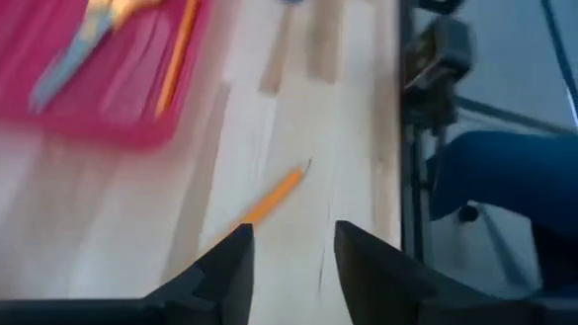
If we only count the gripper's forward direction, how far is the orange pencil seen at (272, 198) from the fingertips?
0.092 m
Need the left-right offset of the orange pencil seen at (272, 198) wrt the fingertips.
left 0.006 m
